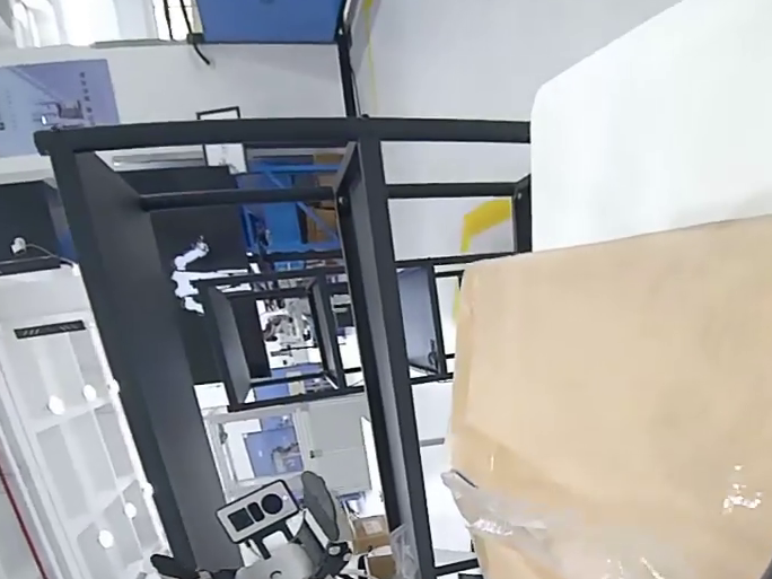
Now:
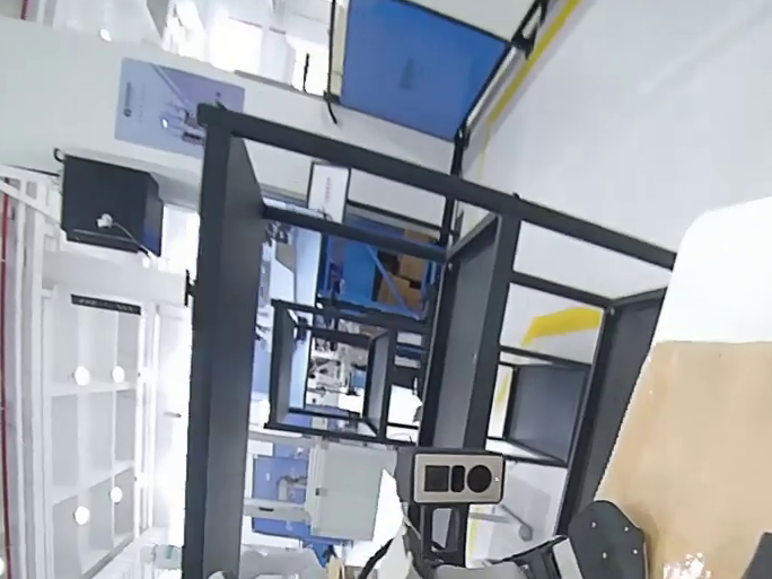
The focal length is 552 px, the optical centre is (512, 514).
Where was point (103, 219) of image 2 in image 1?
[16, 244]
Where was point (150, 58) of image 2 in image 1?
[4, 61]
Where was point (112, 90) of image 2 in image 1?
out of view
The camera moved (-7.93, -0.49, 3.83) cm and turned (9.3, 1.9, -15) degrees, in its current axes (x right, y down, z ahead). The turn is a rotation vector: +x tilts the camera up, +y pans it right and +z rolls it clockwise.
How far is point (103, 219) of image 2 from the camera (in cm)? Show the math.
Match in image 1: (16, 244)
Lens distortion: too large to triangulate
Estimated depth ≈ 253.5 cm
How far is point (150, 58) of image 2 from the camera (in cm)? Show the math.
Match in image 1: (4, 61)
Lens distortion: too large to triangulate
Estimated depth ≈ 232.1 cm
